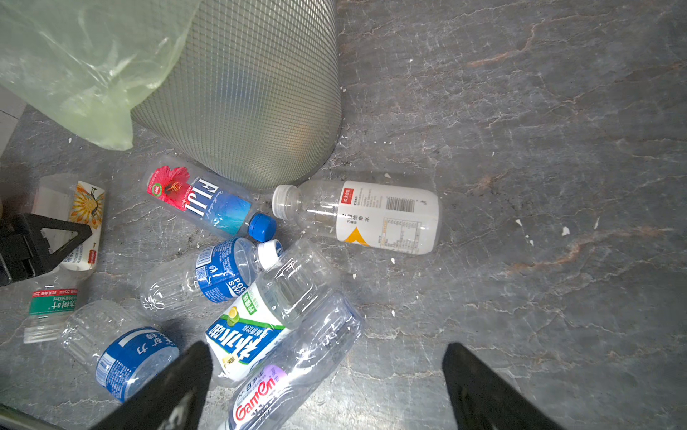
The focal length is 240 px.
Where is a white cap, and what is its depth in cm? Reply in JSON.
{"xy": [280, 196], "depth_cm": 29.0}
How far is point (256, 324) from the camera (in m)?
0.24
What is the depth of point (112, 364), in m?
0.25
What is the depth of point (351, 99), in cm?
36.3
